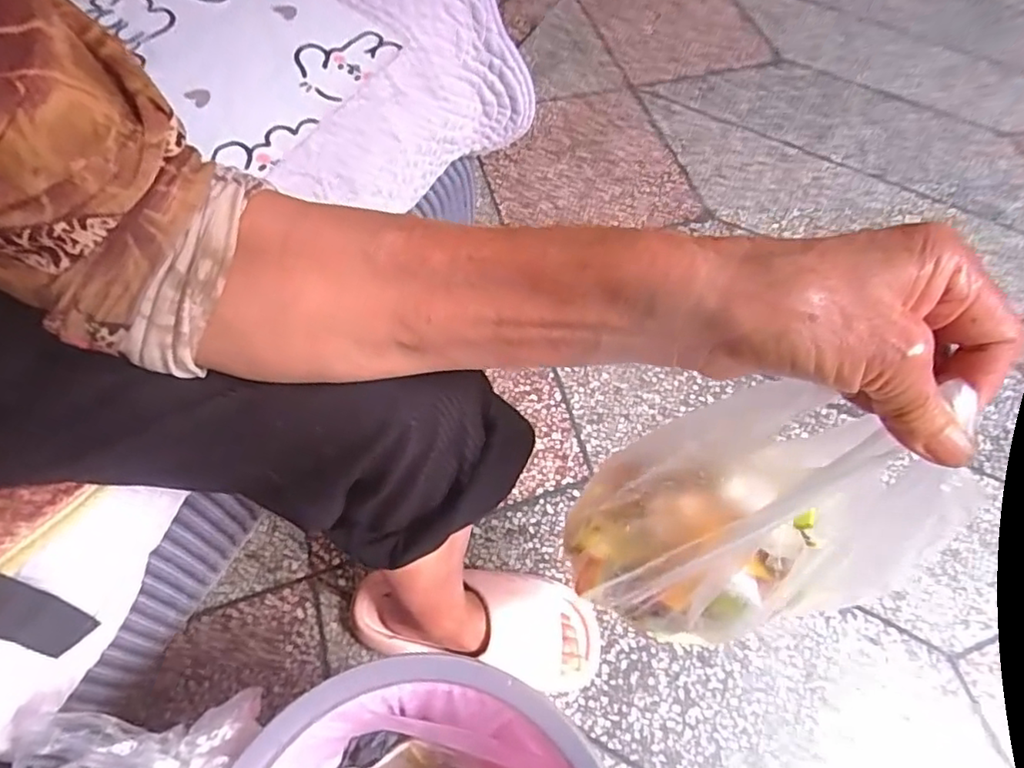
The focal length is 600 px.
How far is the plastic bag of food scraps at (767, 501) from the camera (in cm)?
33.5
